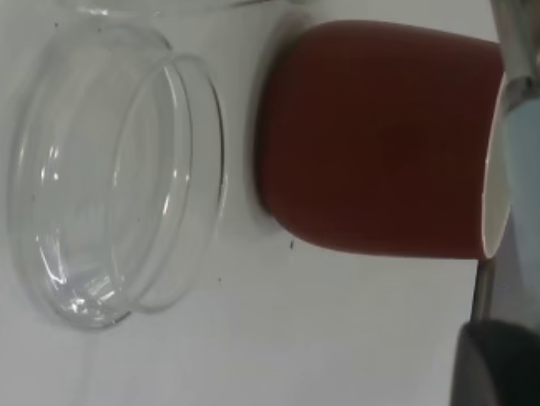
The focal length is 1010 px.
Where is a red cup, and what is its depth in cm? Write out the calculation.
Position in the image: (381, 152)
Edges: (379, 253), (387, 24)
Size in the image = √((387 - 379)² + (253 - 24)²) = 229 px
Real size ≈ 8.8 cm
Depth = focal length × real size / size in the image = 1010 × 8.8 / 229 = 38.8 cm
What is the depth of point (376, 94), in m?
0.366
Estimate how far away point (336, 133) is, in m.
0.369
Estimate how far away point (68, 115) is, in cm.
27.8
